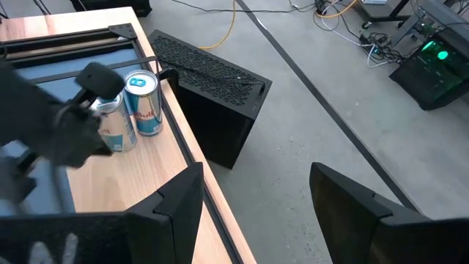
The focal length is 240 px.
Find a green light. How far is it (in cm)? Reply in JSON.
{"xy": [443, 53], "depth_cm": 189.2}
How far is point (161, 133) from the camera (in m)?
0.485
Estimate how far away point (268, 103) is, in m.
1.762
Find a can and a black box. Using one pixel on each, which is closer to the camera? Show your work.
Can: at (142, 83), depth ~ 37.7 cm
Black box: at (220, 92), depth ~ 98.5 cm
Compare the depths: 37.7 < 98.5
Answer: can
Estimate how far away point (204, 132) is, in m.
1.166
